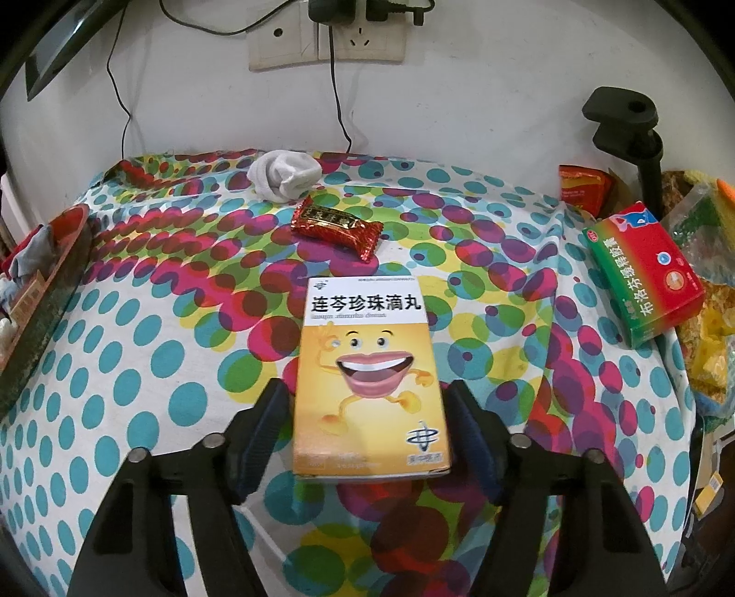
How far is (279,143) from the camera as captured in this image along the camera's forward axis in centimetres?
27.0

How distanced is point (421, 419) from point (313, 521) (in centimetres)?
6.1

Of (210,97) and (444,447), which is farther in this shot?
(210,97)

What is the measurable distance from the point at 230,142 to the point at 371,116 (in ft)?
0.53

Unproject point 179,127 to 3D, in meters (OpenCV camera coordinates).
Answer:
(-0.208, -0.209, 0.213)

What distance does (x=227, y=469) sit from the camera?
6.3cm

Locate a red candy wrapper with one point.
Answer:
[338,225]

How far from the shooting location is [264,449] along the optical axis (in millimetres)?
80

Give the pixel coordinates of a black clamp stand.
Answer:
(630, 124)

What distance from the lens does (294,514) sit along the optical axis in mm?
91

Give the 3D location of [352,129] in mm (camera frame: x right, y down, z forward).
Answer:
(-13, -184, 238)

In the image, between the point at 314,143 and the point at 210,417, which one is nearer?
the point at 210,417

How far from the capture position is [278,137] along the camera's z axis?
0.27 m

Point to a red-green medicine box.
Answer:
[648,276]

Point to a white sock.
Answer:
(285,175)

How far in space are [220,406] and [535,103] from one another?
14.85 inches

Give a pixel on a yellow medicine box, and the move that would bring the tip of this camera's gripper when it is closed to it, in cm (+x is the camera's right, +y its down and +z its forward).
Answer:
(370, 377), offset (0.1, -1.2, -1.9)

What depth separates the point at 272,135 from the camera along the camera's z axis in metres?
0.26

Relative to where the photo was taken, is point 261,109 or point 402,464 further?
point 261,109

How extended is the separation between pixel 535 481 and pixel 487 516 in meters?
0.05

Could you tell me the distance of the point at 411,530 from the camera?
0.288 feet

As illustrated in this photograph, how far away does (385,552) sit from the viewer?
0.08m
